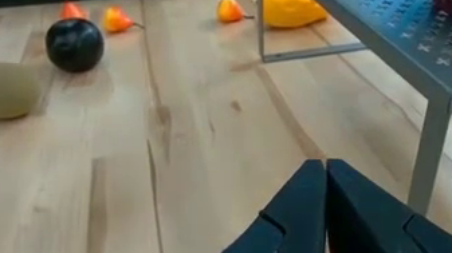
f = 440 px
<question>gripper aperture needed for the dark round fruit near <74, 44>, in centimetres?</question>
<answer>5.6 cm.</answer>
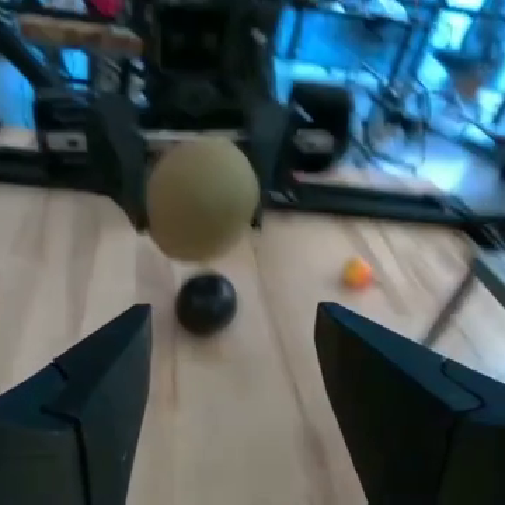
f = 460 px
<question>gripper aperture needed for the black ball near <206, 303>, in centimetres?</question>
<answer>5.5 cm.</answer>
